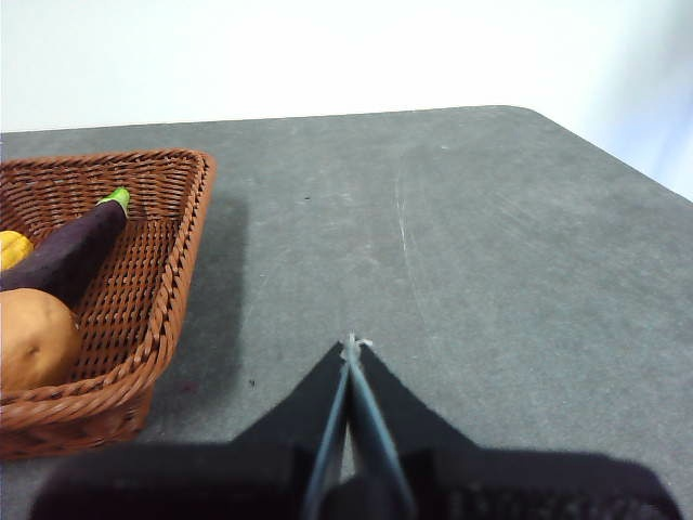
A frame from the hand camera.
how far apart the spot at pixel x=73, y=420 and the dark purple eggplant @ x=70, y=251
No need to be exact.
16 cm
Depth of the spot at pixel x=221, y=352 from the viewer? No need to be exact.
31 cm
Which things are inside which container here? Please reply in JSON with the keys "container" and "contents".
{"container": "brown wicker basket", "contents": ["dark purple eggplant", "round tan-orange item", "yellow item"]}
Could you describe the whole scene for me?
A grey, lightly scratched tabletop fills most of the view, with a plain white background behind it. On the left, partly cut off, is a brown woven basket holding a dark purple eggplant with a green stem, a rounded tan-orange item and a bit of something yellow. The dark jaws of a gripper reach in from the bottom edge, and the rest of the table is empty.
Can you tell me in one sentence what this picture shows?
A robot gripper points out over a mostly bare grey table, with a brown woven basket of produce-like items at the left.
Now determine: the point @ x=33, y=338 or the basket @ x=130, y=282, which is farther from the camera?
the basket
Depth reading at the dark purple eggplant @ x=70, y=251? No need to be exact.
32 cm
